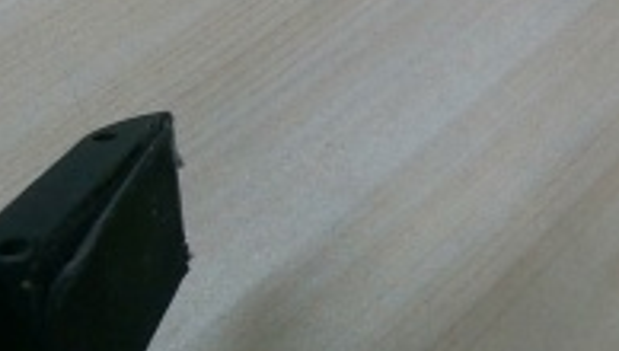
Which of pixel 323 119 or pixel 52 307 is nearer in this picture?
pixel 52 307

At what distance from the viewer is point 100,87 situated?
147 millimetres

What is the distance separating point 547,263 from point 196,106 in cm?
7.5

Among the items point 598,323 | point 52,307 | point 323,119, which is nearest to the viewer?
point 52,307

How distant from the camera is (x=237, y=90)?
0.471 ft

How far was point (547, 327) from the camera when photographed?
11.9 cm

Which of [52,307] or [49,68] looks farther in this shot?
[49,68]

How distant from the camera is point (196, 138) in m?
0.14

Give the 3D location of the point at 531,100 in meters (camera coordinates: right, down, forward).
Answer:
(0.045, -0.015, 0.137)

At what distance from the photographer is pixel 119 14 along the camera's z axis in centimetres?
15.4

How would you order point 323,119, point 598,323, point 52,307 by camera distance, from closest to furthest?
point 52,307 < point 598,323 < point 323,119

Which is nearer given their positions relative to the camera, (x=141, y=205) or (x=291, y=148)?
(x=141, y=205)

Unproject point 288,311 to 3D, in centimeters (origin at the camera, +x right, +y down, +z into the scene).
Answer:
(-0.3, 2.3, 12.5)

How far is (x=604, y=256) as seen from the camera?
123 millimetres

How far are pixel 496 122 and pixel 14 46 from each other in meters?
0.10

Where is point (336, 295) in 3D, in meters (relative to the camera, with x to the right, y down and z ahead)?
(0.005, 0.021, 0.125)

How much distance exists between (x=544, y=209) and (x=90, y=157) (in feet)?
0.27

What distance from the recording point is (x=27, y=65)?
0.494 ft

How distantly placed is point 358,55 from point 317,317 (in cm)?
5.4

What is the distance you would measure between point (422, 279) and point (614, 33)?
69 millimetres

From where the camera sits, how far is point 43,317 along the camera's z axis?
0.219 ft

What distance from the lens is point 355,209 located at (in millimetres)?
131
